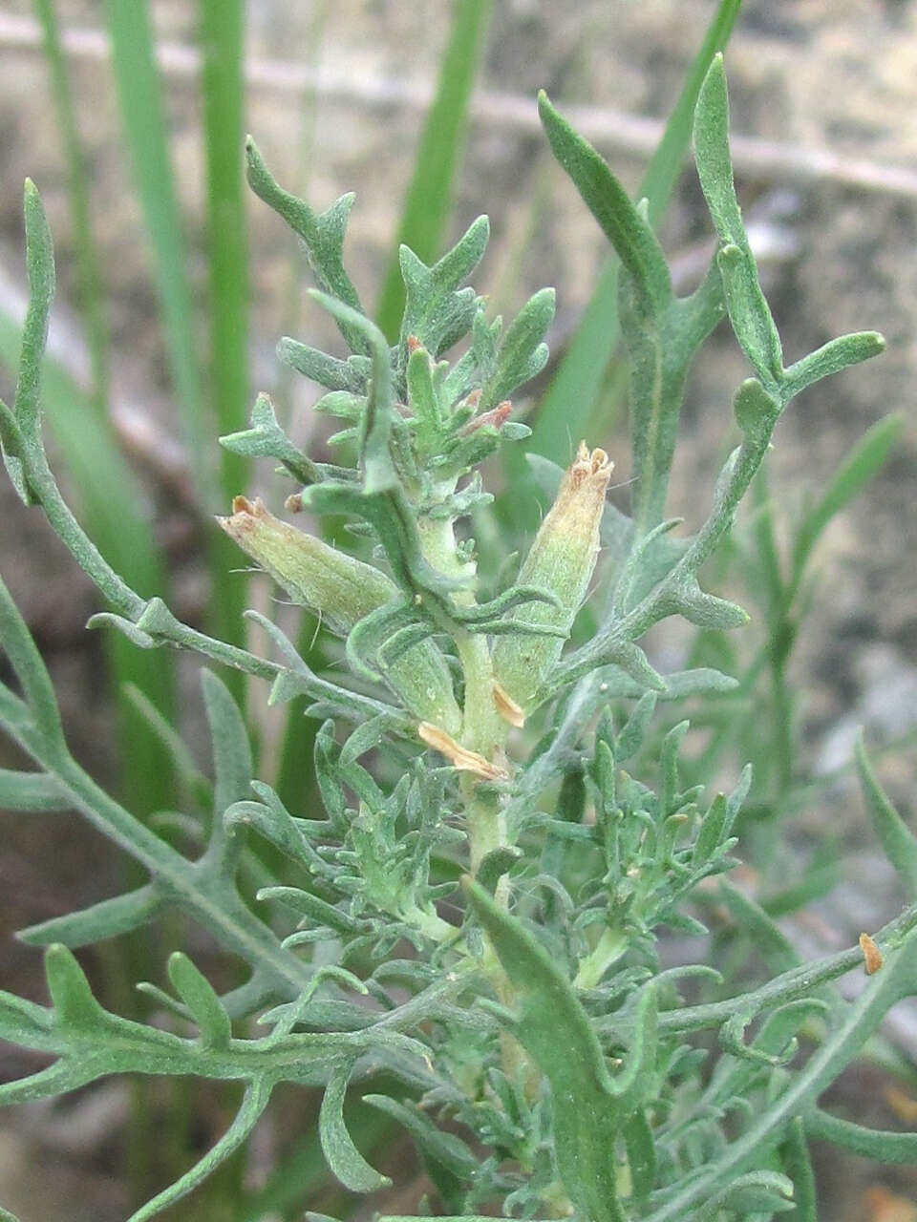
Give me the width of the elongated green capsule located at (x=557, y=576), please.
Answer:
approx. 0.4cm
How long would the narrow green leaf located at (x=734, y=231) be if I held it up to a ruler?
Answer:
approx. 1.8cm
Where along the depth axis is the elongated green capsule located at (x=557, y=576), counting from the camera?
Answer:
approx. 10.5cm
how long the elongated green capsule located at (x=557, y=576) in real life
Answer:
approx. 1.5cm
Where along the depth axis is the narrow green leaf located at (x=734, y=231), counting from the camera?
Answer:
approx. 9.7cm
